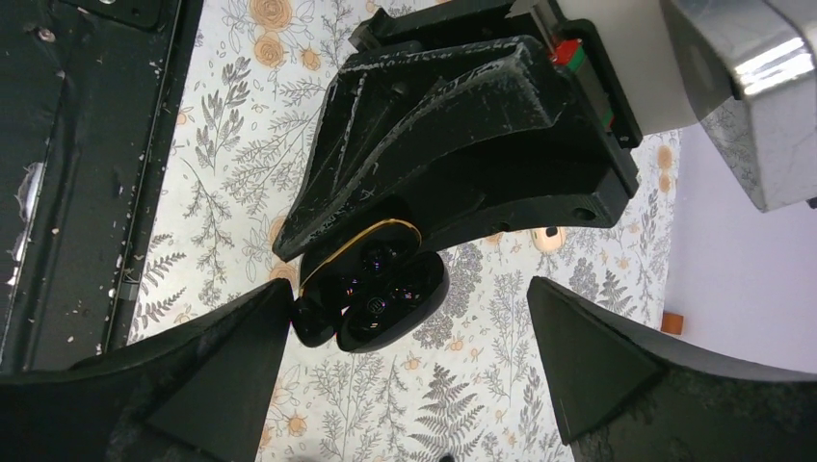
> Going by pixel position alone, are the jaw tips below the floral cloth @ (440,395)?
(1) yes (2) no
(2) no
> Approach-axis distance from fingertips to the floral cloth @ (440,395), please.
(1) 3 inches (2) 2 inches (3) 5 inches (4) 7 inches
(1) 3 inches
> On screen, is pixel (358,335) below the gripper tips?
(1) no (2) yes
(2) yes
